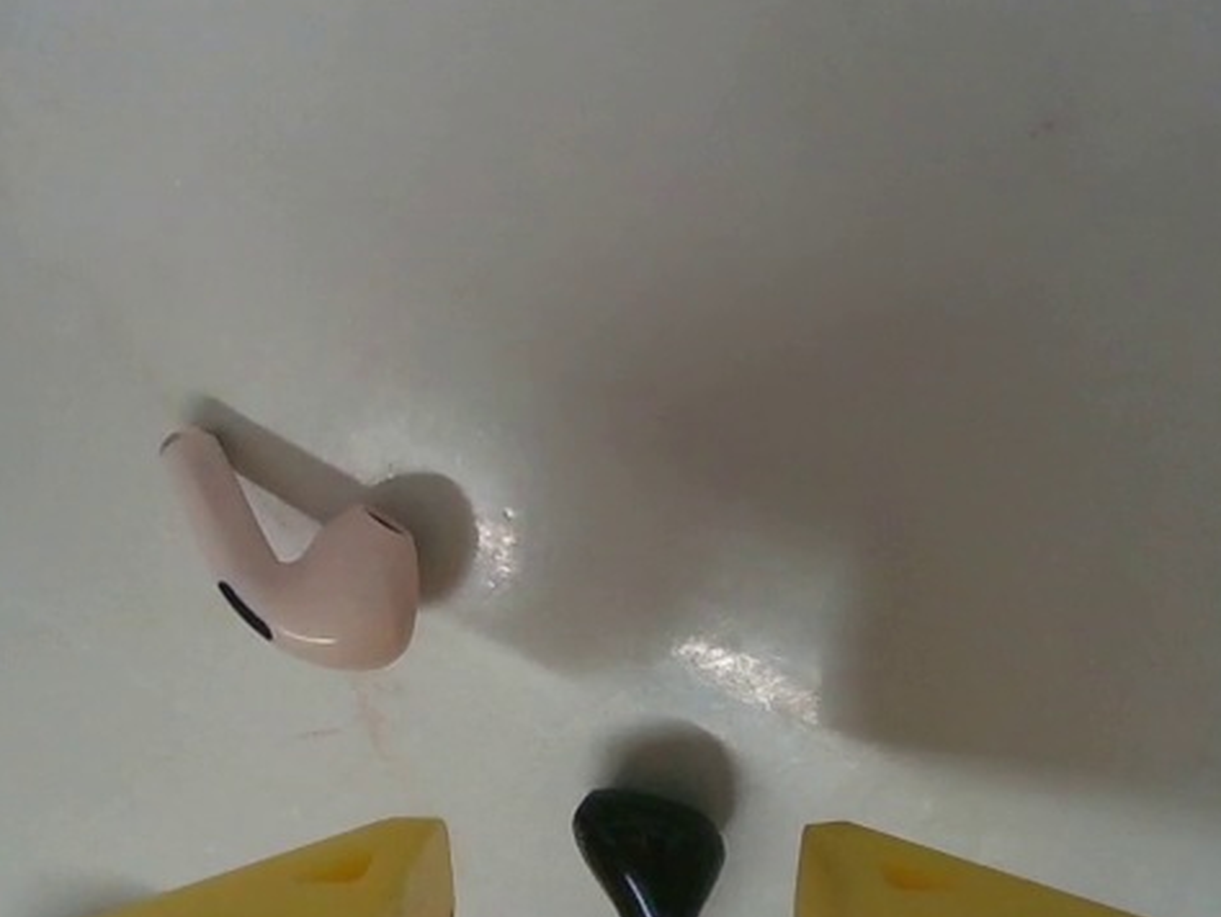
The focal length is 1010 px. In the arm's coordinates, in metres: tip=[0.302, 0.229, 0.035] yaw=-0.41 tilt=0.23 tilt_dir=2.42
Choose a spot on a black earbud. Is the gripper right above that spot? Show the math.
Black earbud: at (647, 879)
Spot straight below the gripper: (660, 750)
Error right in the image ≈ 0.000 m
Error up in the image ≈ -0.010 m
Image right, in the arm's axes = (cos(yaw), sin(yaw)) = (cos(-0.41), sin(-0.41)) = (0.917, -0.399)
Image up, in the arm's axes = (-sin(yaw), cos(yaw)) = (0.399, 0.917)
Move = error right * image right + error up * image up = 0.000 * (0.917, -0.399) + (-0.010) * (0.399, 0.917) = (-0.004, -0.009) m
New position = tip + move = (0.302, 0.229) + (-0.004, -0.009) = (0.298, 0.220) m
Distance to move = sqrt((-0.004)^2 + (-0.009)^2) = 0.010 m
Lined up (within 0.02 m)? 0.010 < 0.02, so yes
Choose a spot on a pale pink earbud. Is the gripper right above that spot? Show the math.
Pale pink earbud: at (307, 570)
Spot straight below the gripper: (660, 750)
Error right in the image ≈ -0.035 m
Error up in the image ≈ 0.023 m
Image right, in the arm's axes = (cos(yaw), sin(yaw)) = (cos(-0.41), sin(-0.41)) = (0.917, -0.399)
Image up, in the arm's axes = (-sin(yaw), cos(yaw)) = (0.399, 0.917)
Move = error right * image right + error up * image up = -0.035 * (0.917, -0.399) + 0.023 * (0.399, 0.917) = (-0.023, 0.035) m
New position = tip + move = (0.302, 0.229) + (-0.023, 0.035) = (0.279, 0.264) m
Distance to move = sqrt((-0.023)^2 + 0.035^2) = 0.042 m
Lined up (within 0.02 m)? 0.042 >= 0.02, so no
